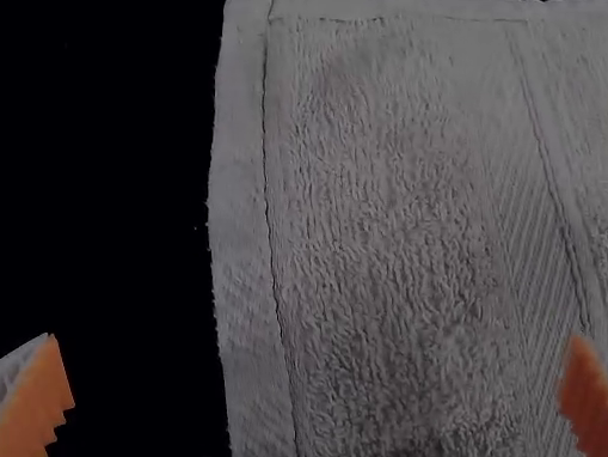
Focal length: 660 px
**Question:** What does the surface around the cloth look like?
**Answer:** A plain black surface.

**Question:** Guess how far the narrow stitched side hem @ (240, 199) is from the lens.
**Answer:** About 155 mm.

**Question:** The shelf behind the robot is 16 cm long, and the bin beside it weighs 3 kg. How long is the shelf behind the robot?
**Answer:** The shelf behind the robot is 16 cm long.

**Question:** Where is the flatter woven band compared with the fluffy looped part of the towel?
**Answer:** The flatter woven band is to the right of the fluffy looped part.

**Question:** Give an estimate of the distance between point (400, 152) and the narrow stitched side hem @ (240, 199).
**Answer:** About 41 mm.

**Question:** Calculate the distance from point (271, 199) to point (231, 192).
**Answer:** About 10 mm.

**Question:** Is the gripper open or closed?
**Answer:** It is open.

